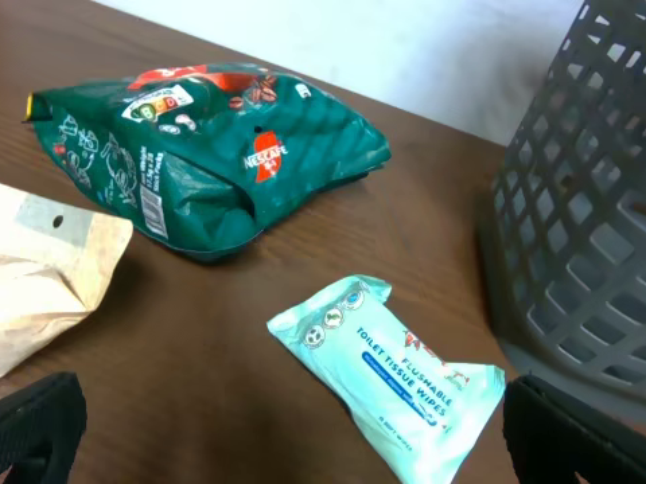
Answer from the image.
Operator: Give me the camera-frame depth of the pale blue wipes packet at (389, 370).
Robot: 229 millimetres.
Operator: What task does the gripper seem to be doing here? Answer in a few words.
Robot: Possibly picking up packets
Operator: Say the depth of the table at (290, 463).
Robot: 222 millimetres.
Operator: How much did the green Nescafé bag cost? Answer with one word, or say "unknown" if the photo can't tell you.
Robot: Unknown
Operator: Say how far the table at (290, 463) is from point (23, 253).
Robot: 185 millimetres.
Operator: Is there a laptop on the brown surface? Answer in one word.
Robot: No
